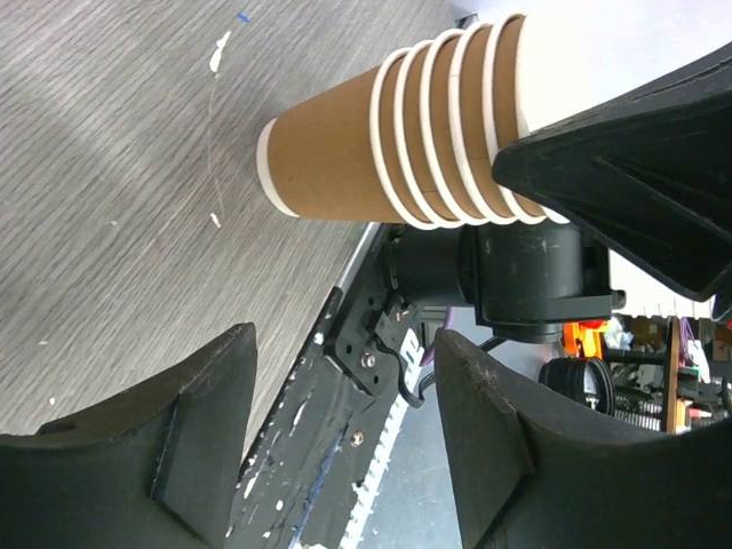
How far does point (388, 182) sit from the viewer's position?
0.221 metres

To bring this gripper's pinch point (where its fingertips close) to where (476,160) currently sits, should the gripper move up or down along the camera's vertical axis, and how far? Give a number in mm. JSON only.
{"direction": "up", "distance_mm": 63}

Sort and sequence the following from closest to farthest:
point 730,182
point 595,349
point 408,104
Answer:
point 730,182 < point 408,104 < point 595,349

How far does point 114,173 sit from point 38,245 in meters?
0.045

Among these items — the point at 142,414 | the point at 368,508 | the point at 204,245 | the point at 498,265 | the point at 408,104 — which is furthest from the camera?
the point at 368,508

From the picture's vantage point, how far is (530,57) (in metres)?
0.178

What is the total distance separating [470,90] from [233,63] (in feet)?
0.469

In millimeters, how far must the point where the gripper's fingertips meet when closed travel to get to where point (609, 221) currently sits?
97

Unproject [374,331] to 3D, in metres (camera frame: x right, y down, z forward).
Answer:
(0.006, 0.039, 0.345)

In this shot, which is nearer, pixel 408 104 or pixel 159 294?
pixel 408 104

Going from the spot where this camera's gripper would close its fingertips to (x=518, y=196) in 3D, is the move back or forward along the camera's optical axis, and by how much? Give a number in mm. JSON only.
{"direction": "forward", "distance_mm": 49}

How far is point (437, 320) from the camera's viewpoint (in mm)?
432

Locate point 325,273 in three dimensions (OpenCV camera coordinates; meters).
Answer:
(-0.027, 0.000, 0.324)

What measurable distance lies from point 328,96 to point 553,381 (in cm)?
54.0

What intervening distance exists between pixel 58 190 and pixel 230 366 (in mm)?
132

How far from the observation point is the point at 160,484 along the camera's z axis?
2.87 inches

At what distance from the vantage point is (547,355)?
707 mm

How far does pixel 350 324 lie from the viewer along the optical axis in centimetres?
33.0

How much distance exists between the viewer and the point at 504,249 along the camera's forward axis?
0.291m

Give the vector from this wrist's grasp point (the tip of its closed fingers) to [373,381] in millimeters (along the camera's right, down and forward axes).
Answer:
(12, 57, 203)

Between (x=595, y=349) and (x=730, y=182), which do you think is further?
(x=595, y=349)

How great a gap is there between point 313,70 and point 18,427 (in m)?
0.253

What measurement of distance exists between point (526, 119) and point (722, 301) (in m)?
0.084

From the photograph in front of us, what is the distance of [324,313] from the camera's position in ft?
1.058

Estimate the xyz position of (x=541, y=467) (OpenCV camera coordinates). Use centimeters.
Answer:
(2.3, 2.6, 6.6)

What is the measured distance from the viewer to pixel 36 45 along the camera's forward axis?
0.609 feet

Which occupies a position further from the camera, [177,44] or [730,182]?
[177,44]
